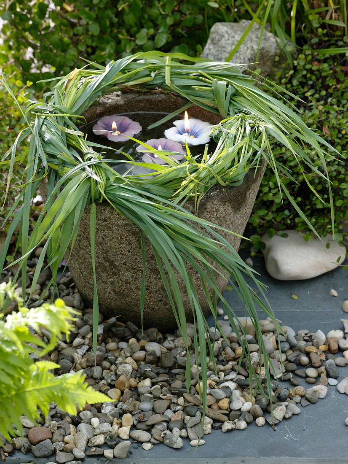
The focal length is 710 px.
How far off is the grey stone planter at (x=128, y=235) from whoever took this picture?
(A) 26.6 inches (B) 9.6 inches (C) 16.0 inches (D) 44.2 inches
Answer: (D)
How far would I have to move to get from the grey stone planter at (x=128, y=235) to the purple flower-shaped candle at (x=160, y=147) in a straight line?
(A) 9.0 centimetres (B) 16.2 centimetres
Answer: (B)
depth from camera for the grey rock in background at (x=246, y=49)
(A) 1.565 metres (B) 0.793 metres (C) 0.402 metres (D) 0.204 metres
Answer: (A)
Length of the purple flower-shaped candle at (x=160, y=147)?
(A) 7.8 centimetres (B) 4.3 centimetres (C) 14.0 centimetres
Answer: (A)
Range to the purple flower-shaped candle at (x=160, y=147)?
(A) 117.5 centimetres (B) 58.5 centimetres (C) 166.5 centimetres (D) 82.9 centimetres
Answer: (A)
